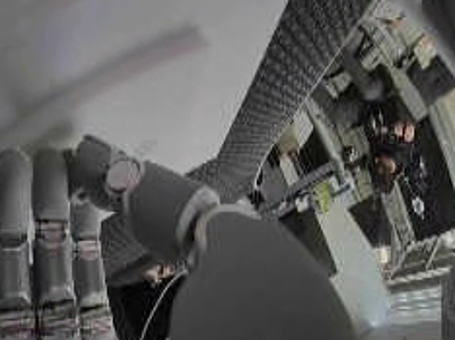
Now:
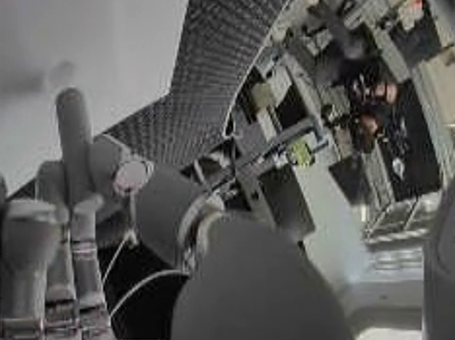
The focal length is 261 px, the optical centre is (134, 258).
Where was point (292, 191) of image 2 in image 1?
[314, 233]
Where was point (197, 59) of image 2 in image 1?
[246, 121]
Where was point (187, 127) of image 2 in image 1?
[223, 180]
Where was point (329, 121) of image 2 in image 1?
[349, 163]
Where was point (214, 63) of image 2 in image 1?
[259, 123]
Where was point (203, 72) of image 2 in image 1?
[247, 134]
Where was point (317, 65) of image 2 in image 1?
[337, 107]
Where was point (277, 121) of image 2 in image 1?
[298, 165]
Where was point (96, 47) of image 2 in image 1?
[173, 119]
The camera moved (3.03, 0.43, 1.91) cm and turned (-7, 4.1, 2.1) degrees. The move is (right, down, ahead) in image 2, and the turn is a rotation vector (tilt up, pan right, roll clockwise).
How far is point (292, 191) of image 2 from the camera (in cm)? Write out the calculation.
In image 1: (314, 233)
Lens distortion: too large to triangulate
Depth by eye ≈ 109.3 cm
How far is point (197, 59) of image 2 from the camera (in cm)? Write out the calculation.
In image 1: (246, 121)
Lens distortion: too large to triangulate
Depth by eye ≈ 19.1 cm
